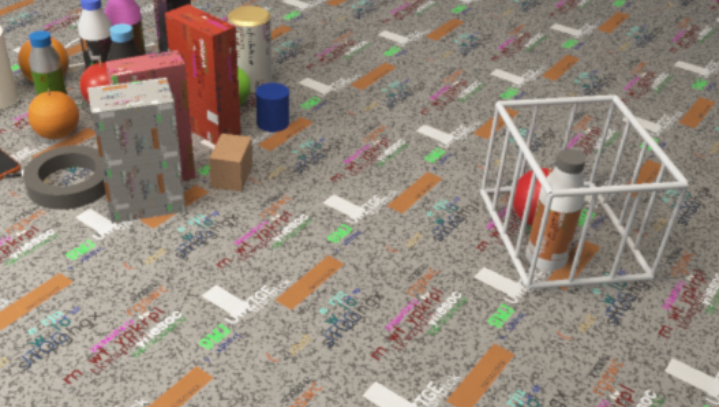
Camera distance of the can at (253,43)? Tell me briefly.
The distance from the camera to the can at (253,43) is 4.0 ft.
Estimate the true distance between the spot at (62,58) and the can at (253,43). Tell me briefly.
The Euclidean distance from the spot at (62,58) to the can at (253,43) measures 1.0 ft.
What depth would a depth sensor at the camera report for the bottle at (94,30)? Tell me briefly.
The depth of the bottle at (94,30) is 4.0 ft.
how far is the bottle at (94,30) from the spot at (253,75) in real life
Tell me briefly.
The distance from the spot at (253,75) to the bottle at (94,30) is 0.8 ft.
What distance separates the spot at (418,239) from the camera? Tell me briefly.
The camera is separated from the spot at (418,239) by 3.3 ft.
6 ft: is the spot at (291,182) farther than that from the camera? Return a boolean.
false
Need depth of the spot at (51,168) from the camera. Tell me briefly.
The distance between the lens and the spot at (51,168) is 3.5 ft.
